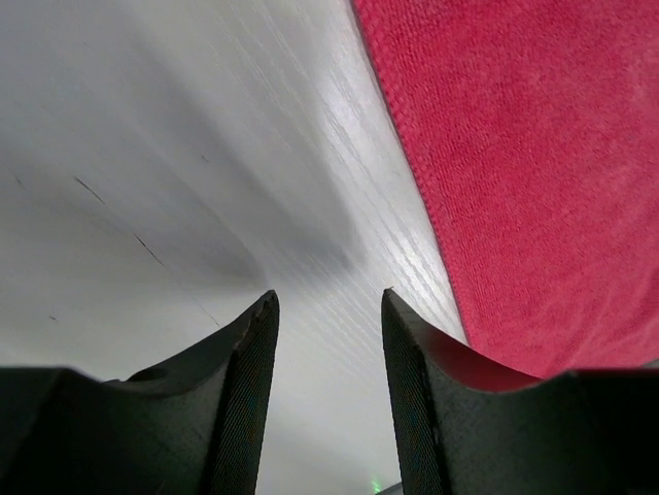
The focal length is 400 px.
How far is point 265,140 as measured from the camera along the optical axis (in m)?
0.115

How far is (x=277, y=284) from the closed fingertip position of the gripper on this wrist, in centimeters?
1.7

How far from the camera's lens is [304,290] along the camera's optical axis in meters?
0.157

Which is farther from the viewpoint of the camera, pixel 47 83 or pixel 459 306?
pixel 459 306

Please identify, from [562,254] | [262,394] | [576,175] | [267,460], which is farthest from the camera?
[267,460]

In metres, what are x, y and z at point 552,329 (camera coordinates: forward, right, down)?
(0.214, 0.128, 0.050)

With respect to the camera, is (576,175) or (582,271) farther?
(582,271)

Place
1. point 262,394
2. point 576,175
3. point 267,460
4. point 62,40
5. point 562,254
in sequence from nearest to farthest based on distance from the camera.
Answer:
point 62,40
point 262,394
point 576,175
point 562,254
point 267,460

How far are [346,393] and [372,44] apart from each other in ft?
0.577

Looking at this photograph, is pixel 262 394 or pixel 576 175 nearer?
pixel 262 394

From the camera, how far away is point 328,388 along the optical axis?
207 millimetres

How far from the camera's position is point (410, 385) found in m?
0.092

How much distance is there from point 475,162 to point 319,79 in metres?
0.062

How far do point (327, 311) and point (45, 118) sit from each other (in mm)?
118

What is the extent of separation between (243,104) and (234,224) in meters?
0.040

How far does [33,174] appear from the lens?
10.4cm

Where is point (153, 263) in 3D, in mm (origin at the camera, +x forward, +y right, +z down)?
(131, -57, 8)

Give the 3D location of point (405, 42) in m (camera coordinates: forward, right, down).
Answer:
(0.106, 0.022, -0.053)

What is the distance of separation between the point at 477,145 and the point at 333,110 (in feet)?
0.171

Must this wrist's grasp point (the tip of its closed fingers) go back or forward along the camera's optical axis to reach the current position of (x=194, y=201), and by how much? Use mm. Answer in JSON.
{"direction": "back", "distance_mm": 29}

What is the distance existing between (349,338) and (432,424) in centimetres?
11.5

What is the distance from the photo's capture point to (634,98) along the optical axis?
0.442 ft

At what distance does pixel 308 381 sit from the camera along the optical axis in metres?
0.198

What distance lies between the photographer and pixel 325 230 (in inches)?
5.55

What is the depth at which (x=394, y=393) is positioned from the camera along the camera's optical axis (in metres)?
0.116

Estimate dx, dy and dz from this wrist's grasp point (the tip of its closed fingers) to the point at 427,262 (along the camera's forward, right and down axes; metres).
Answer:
(0.016, 0.046, -0.008)

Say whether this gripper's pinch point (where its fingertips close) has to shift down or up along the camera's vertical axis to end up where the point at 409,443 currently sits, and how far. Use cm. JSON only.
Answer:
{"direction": "down", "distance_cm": 3.2}
